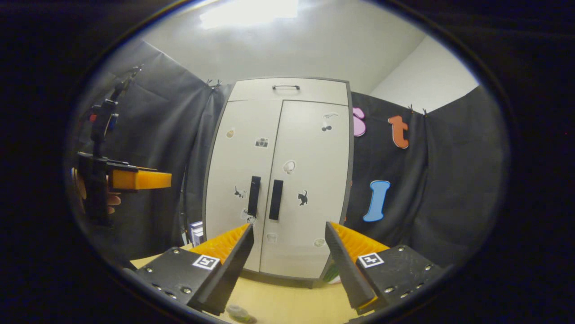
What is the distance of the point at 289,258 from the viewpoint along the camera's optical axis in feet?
1.415

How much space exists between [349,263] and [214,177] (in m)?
0.523

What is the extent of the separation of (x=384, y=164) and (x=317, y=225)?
679mm

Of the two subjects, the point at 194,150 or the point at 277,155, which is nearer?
the point at 277,155

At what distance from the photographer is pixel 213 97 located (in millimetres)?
887

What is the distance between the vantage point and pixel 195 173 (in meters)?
0.733

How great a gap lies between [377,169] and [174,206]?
132.4 centimetres

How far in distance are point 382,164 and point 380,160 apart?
36 mm

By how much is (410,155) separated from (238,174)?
1.102 metres

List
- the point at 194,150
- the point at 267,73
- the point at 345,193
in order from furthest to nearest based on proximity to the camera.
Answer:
the point at 267,73 > the point at 194,150 > the point at 345,193

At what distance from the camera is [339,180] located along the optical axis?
1.481 feet

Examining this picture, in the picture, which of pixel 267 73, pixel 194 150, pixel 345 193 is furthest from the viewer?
pixel 267 73

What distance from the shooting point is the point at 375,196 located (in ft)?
2.575

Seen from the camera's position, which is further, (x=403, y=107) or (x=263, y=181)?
(x=403, y=107)

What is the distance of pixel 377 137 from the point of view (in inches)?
31.63

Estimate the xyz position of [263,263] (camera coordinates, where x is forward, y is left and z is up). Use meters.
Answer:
(0.436, 0.100, -0.438)

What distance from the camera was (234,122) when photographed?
0.515 m

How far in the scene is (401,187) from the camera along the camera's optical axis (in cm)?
76.3

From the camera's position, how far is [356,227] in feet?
2.601

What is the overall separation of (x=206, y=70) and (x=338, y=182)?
261.2 cm

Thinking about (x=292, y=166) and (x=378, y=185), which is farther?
(x=378, y=185)

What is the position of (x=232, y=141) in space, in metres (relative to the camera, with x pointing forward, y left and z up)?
(0.501, 0.210, 0.100)

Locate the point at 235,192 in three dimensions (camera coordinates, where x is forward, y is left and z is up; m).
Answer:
(0.474, 0.187, -0.109)
